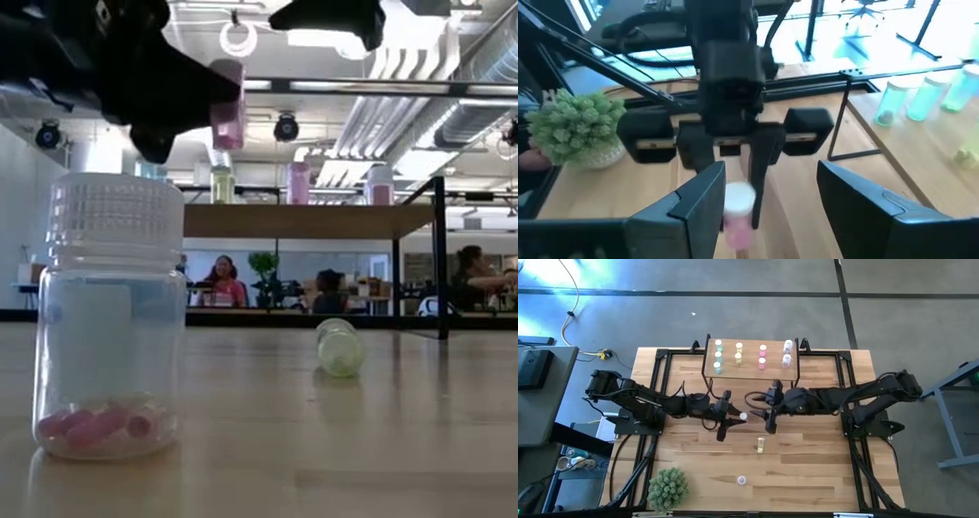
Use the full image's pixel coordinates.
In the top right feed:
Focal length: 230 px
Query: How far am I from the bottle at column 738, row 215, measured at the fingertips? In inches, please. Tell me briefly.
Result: The distance from the fingertips to the bottle at column 738, row 215 is 2.8in.
